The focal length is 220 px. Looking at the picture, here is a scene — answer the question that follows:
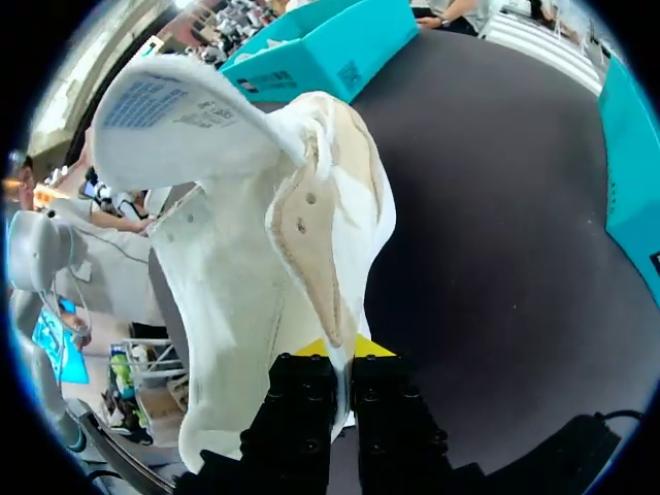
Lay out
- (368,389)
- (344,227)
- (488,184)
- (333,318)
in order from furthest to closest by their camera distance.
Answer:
(488,184) > (344,227) > (333,318) > (368,389)

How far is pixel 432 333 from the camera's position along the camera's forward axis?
0.621 ft

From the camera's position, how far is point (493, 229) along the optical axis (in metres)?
0.180

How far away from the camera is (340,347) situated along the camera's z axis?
87 millimetres

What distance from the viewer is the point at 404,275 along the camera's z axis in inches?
8.33

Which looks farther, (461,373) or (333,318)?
(461,373)

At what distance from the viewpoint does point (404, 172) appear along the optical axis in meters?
0.230

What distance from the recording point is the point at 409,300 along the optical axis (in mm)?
205

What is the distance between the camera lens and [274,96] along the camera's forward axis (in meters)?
0.349

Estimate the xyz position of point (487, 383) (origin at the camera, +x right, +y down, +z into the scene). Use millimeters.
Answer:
(143, 129, 153)

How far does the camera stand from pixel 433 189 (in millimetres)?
213

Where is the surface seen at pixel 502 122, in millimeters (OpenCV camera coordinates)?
(202, -168, 183)

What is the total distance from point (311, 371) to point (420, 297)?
5.89 inches

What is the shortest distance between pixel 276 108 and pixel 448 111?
0.340 m

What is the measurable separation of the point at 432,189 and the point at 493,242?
0.283 ft

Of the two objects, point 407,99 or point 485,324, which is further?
point 407,99

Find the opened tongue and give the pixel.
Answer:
[176, 108]

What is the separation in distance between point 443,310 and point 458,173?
0.147 m
